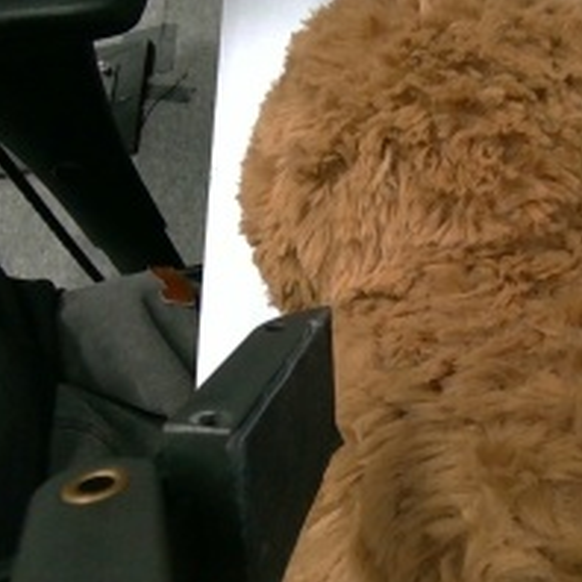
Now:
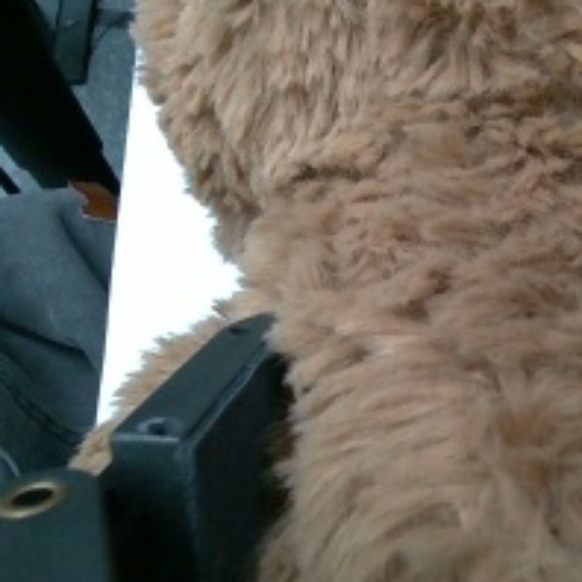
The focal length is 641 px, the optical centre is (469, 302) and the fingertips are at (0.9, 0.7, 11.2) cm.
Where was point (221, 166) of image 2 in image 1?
[300, 289]
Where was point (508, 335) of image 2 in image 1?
[486, 401]
